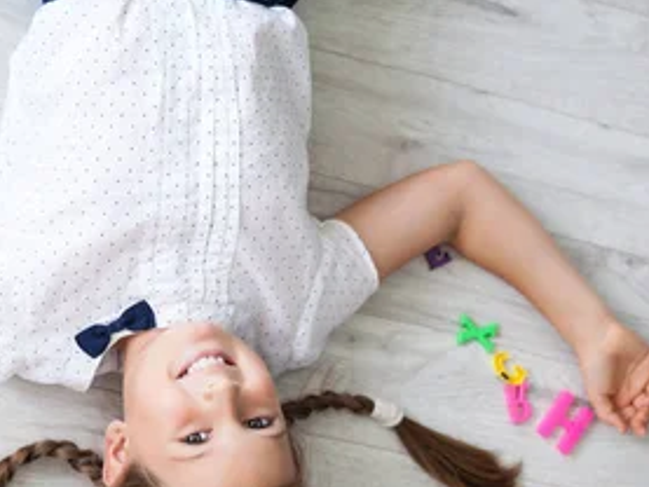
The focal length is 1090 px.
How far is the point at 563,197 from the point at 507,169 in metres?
0.08

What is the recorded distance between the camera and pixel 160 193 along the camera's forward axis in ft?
3.65

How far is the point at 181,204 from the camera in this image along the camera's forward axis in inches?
44.0

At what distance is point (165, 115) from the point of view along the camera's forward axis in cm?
113

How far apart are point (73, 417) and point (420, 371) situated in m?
0.43

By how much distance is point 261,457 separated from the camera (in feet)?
3.33

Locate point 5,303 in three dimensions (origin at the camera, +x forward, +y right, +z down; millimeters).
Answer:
(1097, -330, 61)

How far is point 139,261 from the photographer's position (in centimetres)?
112

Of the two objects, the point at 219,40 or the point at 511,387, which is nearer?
the point at 219,40

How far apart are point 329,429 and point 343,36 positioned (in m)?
0.50

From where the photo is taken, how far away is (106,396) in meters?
1.23

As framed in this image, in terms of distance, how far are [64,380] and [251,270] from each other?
24 centimetres

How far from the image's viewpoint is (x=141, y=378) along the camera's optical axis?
3.51 ft

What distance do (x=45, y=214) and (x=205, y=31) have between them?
0.26m

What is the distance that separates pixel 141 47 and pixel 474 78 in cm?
51

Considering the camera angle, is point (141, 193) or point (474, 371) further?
point (474, 371)

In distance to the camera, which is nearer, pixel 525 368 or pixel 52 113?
pixel 52 113

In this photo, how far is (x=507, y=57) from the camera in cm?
148

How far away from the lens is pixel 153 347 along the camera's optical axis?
109cm

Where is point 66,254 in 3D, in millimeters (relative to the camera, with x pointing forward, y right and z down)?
(1080, -260, 10)

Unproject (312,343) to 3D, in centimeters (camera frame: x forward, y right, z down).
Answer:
(122, -1, 11)
